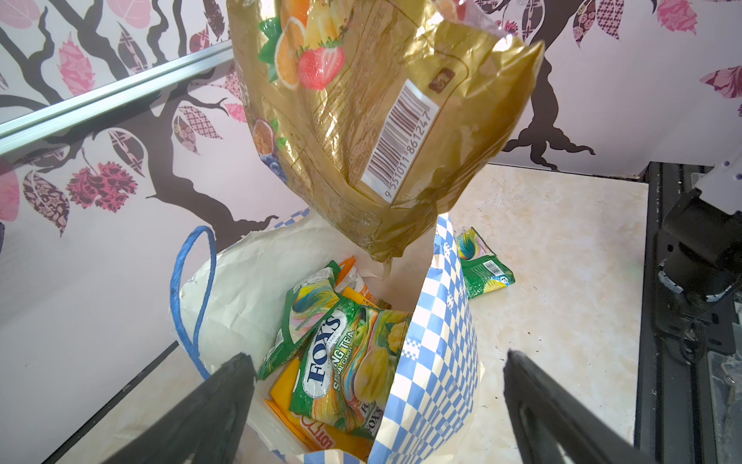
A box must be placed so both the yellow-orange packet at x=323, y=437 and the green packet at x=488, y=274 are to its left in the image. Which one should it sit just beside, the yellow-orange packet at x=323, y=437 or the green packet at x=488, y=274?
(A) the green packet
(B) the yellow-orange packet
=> (A)
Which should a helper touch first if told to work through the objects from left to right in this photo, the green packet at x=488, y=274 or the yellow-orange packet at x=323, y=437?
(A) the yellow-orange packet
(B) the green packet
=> (A)
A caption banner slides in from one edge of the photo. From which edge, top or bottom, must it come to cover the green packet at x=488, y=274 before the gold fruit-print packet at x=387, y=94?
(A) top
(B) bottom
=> (B)
